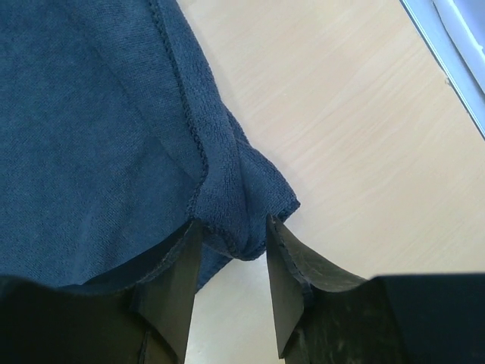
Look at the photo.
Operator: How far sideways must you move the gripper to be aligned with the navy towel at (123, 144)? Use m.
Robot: Left 0.06 meters.
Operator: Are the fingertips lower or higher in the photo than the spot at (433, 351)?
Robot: Higher.
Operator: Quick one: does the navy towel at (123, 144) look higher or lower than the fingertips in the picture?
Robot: Higher.
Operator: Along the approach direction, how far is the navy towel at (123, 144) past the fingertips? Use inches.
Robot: 2 inches.
